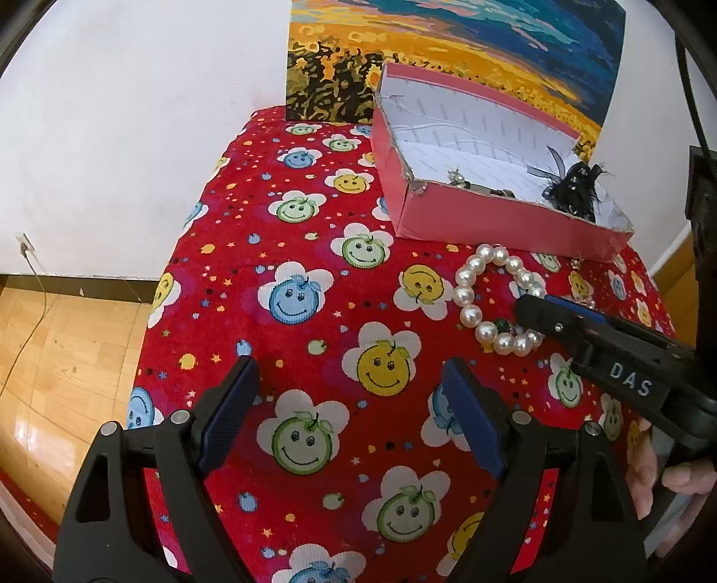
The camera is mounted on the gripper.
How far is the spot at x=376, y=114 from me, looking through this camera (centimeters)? The depth is 22.1 centimeters.
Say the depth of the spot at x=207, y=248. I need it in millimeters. Around 161 millimeters.
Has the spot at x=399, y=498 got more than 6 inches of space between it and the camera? No.
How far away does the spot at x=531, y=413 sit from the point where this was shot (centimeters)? I'd say 12.1 centimeters.
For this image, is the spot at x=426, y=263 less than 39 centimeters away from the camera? Yes.
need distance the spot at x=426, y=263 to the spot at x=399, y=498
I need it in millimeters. It's about 138 millimeters.
